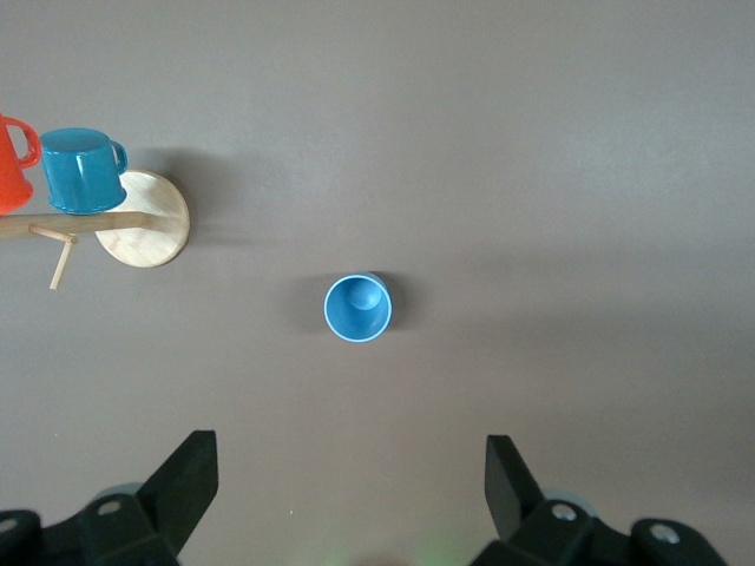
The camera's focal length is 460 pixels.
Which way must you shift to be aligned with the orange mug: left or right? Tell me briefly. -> The orange mug lies to the gripper's left.
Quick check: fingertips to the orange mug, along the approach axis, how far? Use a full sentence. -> In the gripper's forward direction, the gap from the tips to the orange mug measures 8.5 inches.
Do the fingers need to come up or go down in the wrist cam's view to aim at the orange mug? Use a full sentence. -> In my own camera frame, to point at the orange mug I have to go up.
